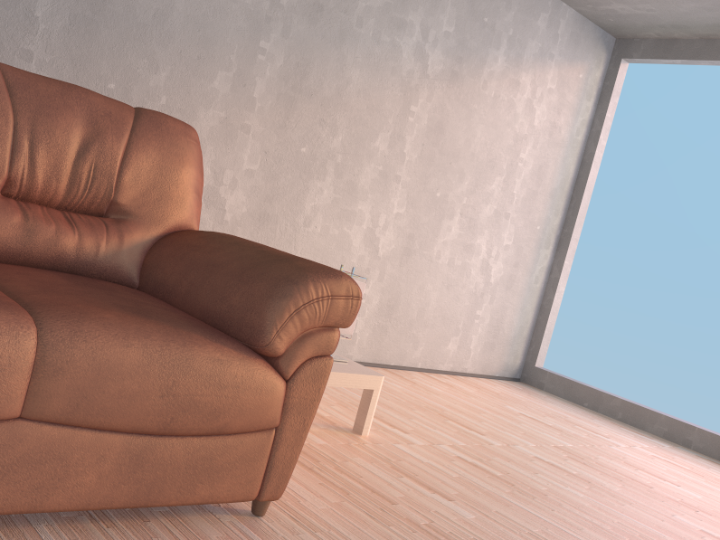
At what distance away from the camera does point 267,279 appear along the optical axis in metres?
1.98

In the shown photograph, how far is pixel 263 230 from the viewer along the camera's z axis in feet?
13.0

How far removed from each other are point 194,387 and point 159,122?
1036 millimetres

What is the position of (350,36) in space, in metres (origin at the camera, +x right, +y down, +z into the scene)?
(-0.05, -1.18, 4.05)

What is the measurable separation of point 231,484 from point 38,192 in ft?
3.15

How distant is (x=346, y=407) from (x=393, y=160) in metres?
1.55

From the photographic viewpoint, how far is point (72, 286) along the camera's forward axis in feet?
6.31

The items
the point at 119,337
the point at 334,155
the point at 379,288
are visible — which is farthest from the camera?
the point at 379,288

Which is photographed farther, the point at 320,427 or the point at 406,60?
the point at 406,60

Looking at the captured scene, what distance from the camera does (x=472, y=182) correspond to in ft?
16.1

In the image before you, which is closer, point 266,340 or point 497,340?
point 266,340

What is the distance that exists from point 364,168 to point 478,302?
54.9 inches

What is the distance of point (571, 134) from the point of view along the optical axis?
5.48 m

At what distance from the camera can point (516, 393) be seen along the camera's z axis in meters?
5.12

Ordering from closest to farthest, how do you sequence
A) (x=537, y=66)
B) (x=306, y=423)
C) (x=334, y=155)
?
(x=306, y=423)
(x=334, y=155)
(x=537, y=66)

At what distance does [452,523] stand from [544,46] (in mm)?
3565

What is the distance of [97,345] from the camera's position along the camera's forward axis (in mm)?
1601

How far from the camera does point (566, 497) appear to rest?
3002mm

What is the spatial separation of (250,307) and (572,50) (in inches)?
158

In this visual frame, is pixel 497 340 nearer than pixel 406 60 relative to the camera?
No

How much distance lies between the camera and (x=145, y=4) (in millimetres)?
3307

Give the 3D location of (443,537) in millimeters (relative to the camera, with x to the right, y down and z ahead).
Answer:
(232, 744, 2245)

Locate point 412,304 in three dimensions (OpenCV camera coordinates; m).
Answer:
(0.31, 0.20, 4.80)
